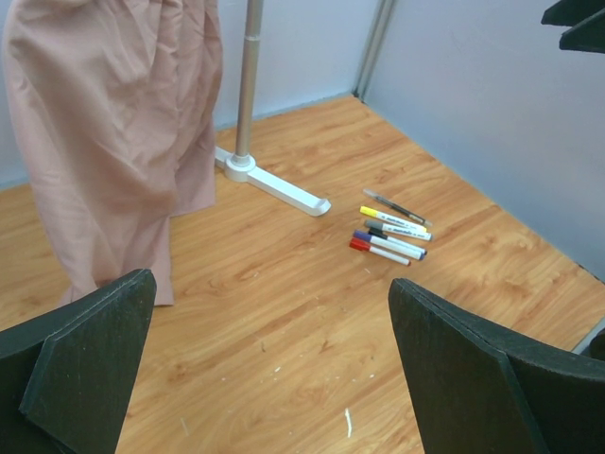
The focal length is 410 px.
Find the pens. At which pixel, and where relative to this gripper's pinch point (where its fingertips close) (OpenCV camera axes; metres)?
(389, 229), offset (0.164, -0.016, 0.583)

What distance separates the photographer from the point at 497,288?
2.274 feet

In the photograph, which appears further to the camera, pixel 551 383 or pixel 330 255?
pixel 330 255

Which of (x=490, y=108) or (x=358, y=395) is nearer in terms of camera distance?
(x=358, y=395)

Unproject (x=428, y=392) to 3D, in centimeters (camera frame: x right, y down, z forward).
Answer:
(3.4, 4.5, 11.1)

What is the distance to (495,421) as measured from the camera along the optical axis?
0.08 metres

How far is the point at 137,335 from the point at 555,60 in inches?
33.64

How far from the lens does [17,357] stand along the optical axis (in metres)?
0.07

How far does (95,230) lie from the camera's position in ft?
1.18

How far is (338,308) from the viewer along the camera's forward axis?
607 millimetres

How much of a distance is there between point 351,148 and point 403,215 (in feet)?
0.68

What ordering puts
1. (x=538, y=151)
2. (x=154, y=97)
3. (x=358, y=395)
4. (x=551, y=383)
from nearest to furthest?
1. (x=551, y=383)
2. (x=154, y=97)
3. (x=358, y=395)
4. (x=538, y=151)

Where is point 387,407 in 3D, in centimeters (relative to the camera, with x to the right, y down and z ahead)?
(10.5, 22.7, 51.9)

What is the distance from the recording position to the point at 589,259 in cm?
81.8

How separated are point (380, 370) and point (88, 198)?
41.8cm

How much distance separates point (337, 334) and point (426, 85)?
647mm

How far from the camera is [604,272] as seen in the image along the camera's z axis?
80.7 centimetres

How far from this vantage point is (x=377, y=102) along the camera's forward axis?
3.545 ft
